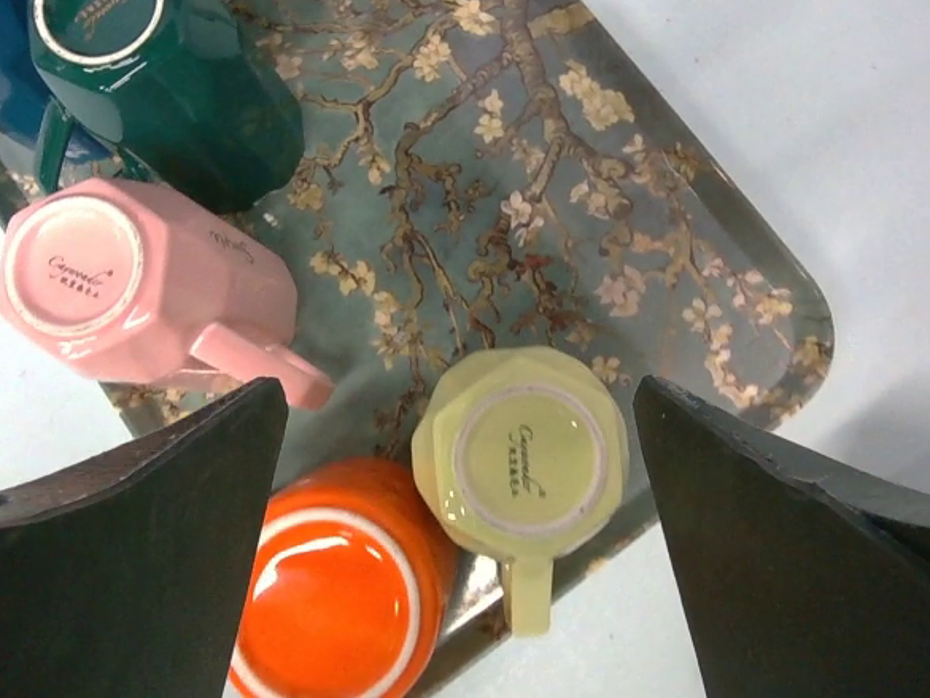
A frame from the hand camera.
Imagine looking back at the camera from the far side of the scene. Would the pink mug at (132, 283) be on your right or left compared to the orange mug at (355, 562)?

right

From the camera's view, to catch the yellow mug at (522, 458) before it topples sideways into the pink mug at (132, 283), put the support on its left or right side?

left

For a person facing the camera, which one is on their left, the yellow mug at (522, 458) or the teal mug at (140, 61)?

the yellow mug

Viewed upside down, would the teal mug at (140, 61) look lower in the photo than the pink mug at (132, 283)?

yes

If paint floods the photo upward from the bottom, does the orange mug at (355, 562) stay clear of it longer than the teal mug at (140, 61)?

no

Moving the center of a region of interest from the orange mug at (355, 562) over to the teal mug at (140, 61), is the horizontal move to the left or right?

left

